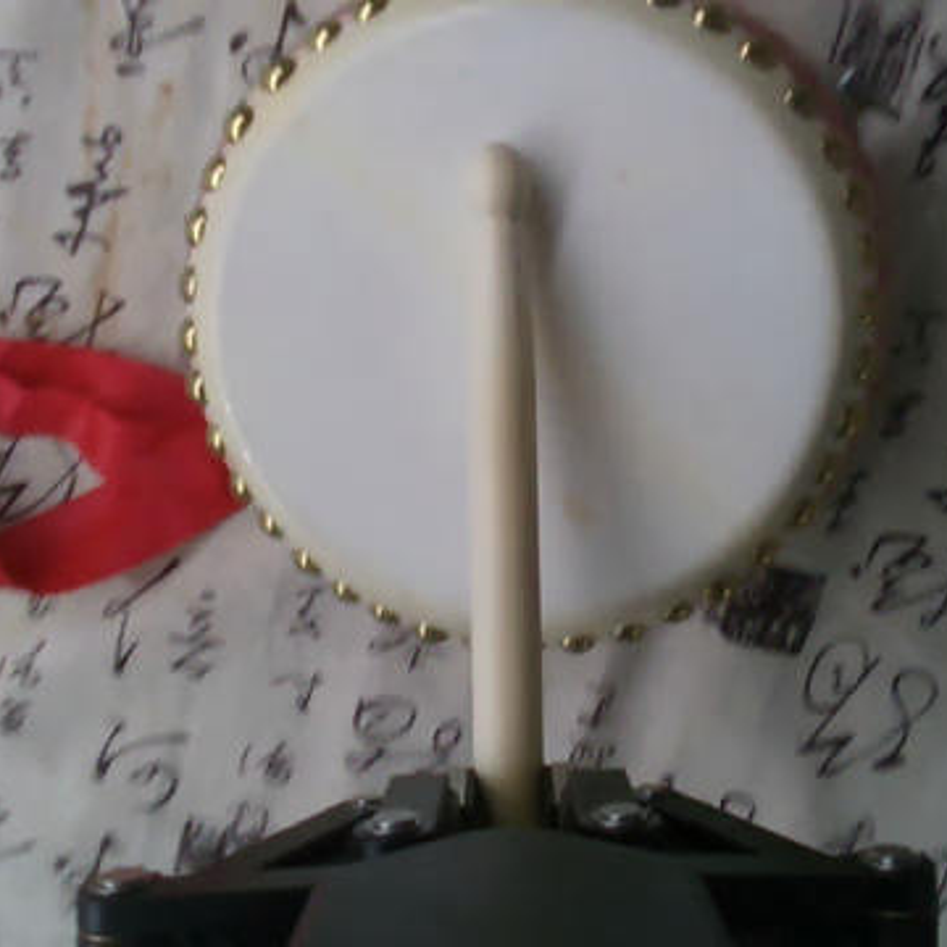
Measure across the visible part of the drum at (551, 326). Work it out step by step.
Physical size ≈ 16.2 cm
Edges: (182, 326), (877, 326)
Apparent size = 877 − 182 = 695 px
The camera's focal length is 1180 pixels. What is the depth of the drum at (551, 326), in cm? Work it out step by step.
Distance = focal length × physical size / apparent size = 1180 × 16.2 / 695 = 27.5 cm
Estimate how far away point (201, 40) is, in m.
0.376
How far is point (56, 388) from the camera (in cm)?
39.5
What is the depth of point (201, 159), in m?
0.385
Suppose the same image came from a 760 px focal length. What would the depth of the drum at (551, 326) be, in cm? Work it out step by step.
Distance = focal length × physical size / apparent size = 760 × 16.2 / 695 = 17.7 cm
